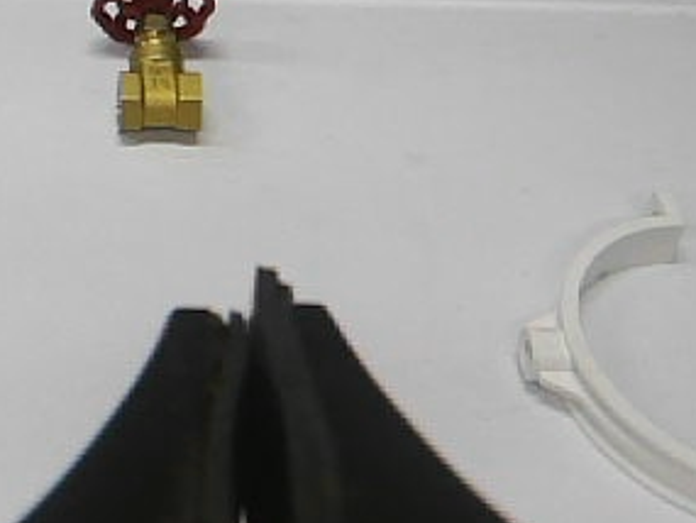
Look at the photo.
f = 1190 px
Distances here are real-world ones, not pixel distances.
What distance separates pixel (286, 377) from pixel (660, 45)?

20.3 in

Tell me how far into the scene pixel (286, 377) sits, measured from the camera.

4.2 in

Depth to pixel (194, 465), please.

3.5 in

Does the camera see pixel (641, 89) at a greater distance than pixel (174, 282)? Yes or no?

yes

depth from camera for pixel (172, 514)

3.2 in

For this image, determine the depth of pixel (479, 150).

20.1 in

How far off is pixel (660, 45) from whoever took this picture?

23.0 in

